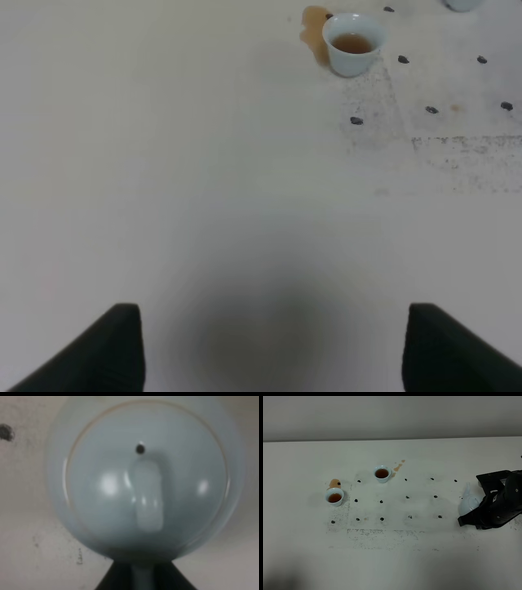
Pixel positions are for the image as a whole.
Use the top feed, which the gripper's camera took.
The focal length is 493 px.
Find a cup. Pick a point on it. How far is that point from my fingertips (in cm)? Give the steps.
Where the fingertips would meet: pixel (279, 319), depth: about 12.4 cm
Cup: pixel (353, 43), depth: about 47.1 cm
Ahead = object depth - fingertip depth = 47.1 - 12.4 = 34.7 cm
Right of the fingertips: about 8.0 cm
Down from the fingertips: about -17.7 cm
Straight-line distance = sqrt(ahead^2 + right^2 + down^2) = sqrt(34.7^2 + 8.0^2 + (-17.7)^2) = 39.8 cm
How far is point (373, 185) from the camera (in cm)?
40.8
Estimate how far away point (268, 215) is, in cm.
38.8
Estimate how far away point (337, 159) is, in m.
0.42
